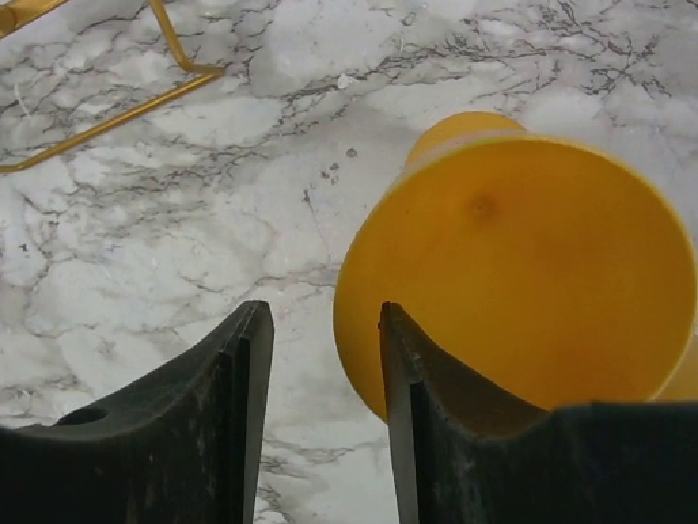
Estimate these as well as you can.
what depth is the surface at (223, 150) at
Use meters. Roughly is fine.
0.30 m.

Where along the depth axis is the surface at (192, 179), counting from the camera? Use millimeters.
306 mm.

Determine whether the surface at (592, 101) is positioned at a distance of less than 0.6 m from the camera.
Yes.

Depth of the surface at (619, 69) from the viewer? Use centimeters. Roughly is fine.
25 cm.

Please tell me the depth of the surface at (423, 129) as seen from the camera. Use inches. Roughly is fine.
11 in.

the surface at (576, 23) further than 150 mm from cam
Yes.

